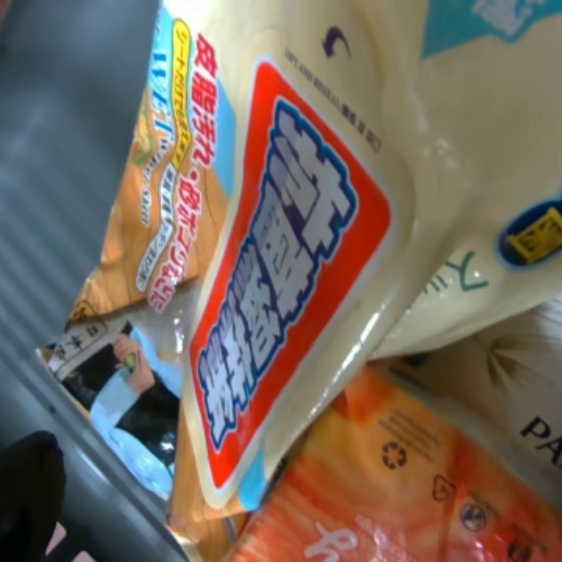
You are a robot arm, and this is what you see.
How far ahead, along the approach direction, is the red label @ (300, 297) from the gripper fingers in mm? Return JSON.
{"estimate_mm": 7}
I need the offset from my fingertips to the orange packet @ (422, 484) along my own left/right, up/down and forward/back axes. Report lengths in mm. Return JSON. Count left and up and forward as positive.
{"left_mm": -21, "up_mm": -2, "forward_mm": -3}
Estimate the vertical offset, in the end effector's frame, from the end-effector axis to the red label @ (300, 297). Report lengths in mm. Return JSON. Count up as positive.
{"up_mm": 31}
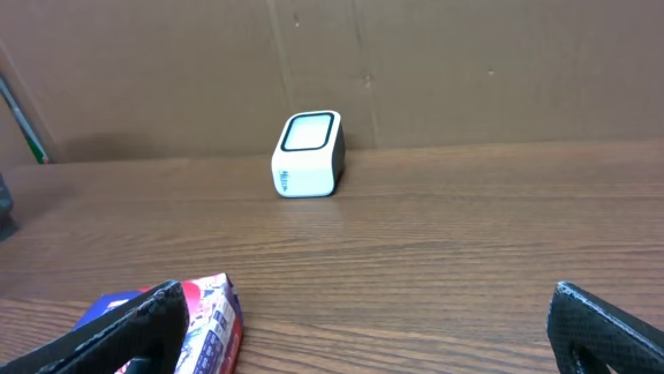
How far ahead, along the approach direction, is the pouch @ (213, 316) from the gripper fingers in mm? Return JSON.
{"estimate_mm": 127}
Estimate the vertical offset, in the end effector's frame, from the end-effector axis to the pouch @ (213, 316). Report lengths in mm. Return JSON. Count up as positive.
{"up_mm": -142}
